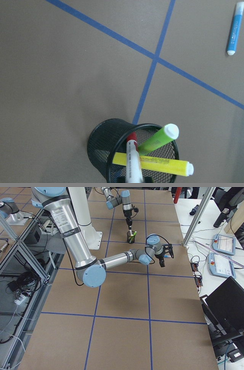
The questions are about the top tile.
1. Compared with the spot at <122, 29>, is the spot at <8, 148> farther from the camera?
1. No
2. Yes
1. No
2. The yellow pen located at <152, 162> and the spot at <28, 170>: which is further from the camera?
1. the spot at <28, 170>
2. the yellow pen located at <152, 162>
1. the spot at <28, 170>
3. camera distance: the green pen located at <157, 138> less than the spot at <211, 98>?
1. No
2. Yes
2. Yes
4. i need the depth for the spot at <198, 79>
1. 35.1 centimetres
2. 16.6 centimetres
1. 35.1 centimetres
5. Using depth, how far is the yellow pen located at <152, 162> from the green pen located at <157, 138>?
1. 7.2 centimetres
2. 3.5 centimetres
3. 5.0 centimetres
2. 3.5 centimetres
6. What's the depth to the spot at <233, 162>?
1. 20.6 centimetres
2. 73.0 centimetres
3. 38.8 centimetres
3. 38.8 centimetres
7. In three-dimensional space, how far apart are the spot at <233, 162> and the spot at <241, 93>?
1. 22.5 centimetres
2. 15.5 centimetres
2. 15.5 centimetres
